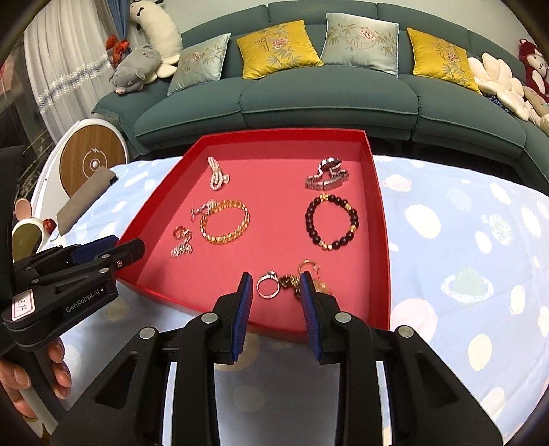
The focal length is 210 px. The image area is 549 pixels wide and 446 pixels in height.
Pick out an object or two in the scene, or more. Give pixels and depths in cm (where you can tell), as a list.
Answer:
- red tray [378, 207]: 16.2 cm
- ring [268, 285]
- gold ornament [288, 282]: 17.2 cm
- green sofa [309, 100]: 67.2 cm
- gold bracelet [225, 221]
- silver watch [326, 175]: 25.8 cm

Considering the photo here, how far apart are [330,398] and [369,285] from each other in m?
0.097

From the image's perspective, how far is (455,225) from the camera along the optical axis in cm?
17.5

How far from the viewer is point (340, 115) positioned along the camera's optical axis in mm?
673

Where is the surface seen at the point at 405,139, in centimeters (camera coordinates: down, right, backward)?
(-34.9, 55.0, -71.3)

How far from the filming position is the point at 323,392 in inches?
4.36

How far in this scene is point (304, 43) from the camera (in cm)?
82.2

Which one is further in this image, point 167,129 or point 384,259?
point 167,129

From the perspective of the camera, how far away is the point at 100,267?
0.100 meters

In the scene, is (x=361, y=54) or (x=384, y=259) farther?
(x=361, y=54)

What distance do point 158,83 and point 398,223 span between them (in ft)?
5.043

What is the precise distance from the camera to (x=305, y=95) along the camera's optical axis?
26.45 inches

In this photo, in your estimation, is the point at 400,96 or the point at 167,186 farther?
the point at 400,96

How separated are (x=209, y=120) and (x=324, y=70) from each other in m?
0.569

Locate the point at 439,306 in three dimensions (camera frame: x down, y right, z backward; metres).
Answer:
(0.072, 0.141, -0.130)

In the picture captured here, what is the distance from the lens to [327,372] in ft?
0.396

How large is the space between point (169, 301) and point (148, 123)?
114.1cm

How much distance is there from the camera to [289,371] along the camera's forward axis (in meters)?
0.126
